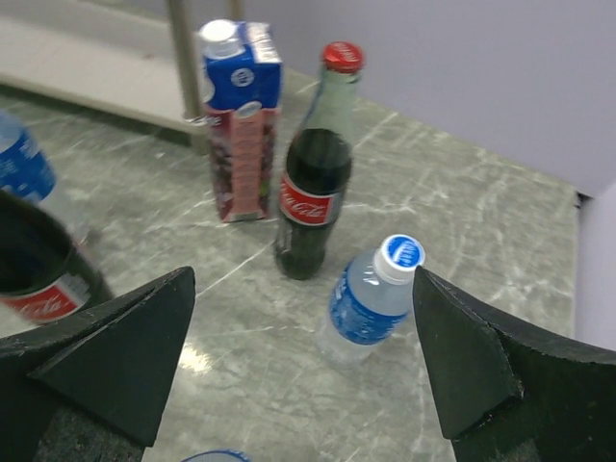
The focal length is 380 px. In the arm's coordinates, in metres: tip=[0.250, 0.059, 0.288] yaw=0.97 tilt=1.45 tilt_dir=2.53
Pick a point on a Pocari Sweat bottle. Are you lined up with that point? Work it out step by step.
Pocari Sweat bottle: pixel (371, 300)
Going straight down, the gripper lands at: (277, 397)
Gap right in the image: about 0.062 m
Gap up in the image: about 0.042 m
Image right, in the arm's axes = (cos(yaw), sin(yaw)) = (cos(0.97), sin(0.97)) = (0.565, 0.825)
Image up, in the arm's axes = (-sin(yaw), cos(yaw)) = (-0.825, 0.565)
Move = gap right * image right + gap up * image up = 0.062 * (0.565, 0.825) + 0.042 * (-0.825, 0.565) = (0.000, 0.075) m
New position = tip + move = (0.250, 0.059) + (0.000, 0.075) = (0.250, 0.134) m
Distance to move = sqrt(0.000^2 + 0.075^2) = 0.075 m
Lined up (within 0.02 m)? 0.075 >= 0.02, so no
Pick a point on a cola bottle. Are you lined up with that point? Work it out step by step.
Cola bottle: pixel (318, 170)
Going straight down, the gripper lands at: (277, 397)
Gap right in the image: about 0.018 m
Gap up in the image: about 0.141 m
Image right, in the arm's axes = (cos(yaw), sin(yaw)) = (cos(0.97), sin(0.97)) = (0.565, 0.825)
Image up, in the arm's axes = (-sin(yaw), cos(yaw)) = (-0.825, 0.565)
Move = gap right * image right + gap up * image up = 0.018 * (0.565, 0.825) + 0.141 * (-0.825, 0.565) = (-0.106, 0.095) m
New position = tip + move = (0.250, 0.059) + (-0.106, 0.095) = (0.144, 0.154) m
Distance to move = sqrt((-0.106)^2 + 0.095^2) = 0.142 m
Lined up (within 0.02 m)? 0.142 >= 0.02, so no
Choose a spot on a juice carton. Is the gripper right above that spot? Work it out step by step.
Juice carton: pixel (243, 63)
Going straight down, the gripper lands at: (277, 397)
Gap right in the image: about -0.050 m
Gap up in the image: about 0.222 m
Image right, in the arm's axes = (cos(yaw), sin(yaw)) = (cos(0.97), sin(0.97)) = (0.565, 0.825)
Image up, in the arm's axes = (-sin(yaw), cos(yaw)) = (-0.825, 0.565)
Move = gap right * image right + gap up * image up = -0.050 * (0.565, 0.825) + 0.222 * (-0.825, 0.565) = (-0.211, 0.084) m
New position = tip + move = (0.250, 0.059) + (-0.211, 0.084) = (0.039, 0.143) m
Distance to move = sqrt((-0.211)^2 + 0.084^2) = 0.227 m
Lined up (within 0.02 m)? 0.227 >= 0.02, so no
